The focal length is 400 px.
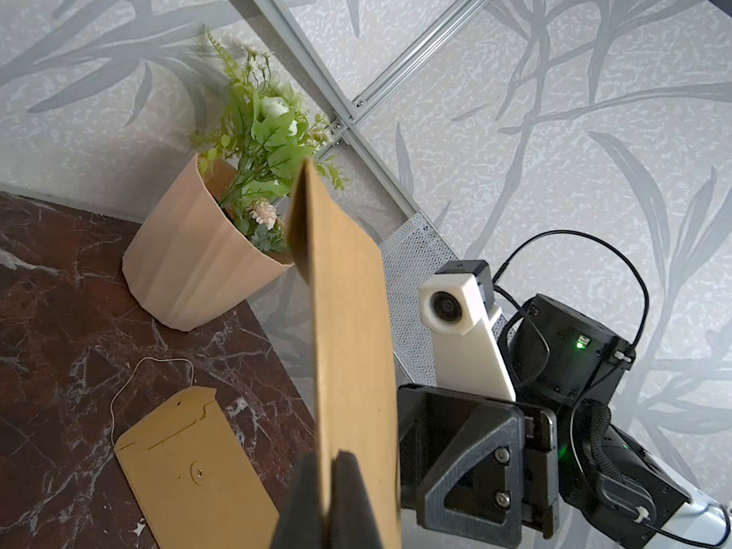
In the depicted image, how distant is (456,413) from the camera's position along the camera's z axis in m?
0.269

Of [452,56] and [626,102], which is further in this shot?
[452,56]

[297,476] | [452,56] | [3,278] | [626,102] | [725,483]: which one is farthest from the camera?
[452,56]

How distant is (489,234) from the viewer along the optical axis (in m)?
0.777

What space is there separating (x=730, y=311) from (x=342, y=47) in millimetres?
731

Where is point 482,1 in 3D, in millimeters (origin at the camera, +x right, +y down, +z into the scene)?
(227, -511, 794)

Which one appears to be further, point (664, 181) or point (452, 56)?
point (452, 56)

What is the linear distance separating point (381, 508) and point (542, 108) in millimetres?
802

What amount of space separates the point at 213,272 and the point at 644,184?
0.708m

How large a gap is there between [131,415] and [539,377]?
404 mm

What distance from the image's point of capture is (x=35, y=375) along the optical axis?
0.359 metres

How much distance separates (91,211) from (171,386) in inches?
11.67

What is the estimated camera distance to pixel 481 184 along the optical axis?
0.786 metres

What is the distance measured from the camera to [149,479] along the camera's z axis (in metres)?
0.403

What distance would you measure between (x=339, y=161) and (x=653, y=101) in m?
0.565

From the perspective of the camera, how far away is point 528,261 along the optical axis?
0.757 m

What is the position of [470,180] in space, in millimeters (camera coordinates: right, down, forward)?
(197, -172, 791)

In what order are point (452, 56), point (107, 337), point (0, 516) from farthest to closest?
point (452, 56) → point (107, 337) → point (0, 516)

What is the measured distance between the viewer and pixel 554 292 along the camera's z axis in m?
0.743

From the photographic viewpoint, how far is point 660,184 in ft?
2.337

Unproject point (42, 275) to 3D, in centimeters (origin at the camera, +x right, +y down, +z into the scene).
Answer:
(-36.9, 0.1, 42.5)

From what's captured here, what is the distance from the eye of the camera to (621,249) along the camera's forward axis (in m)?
0.721

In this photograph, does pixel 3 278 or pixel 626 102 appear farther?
pixel 626 102
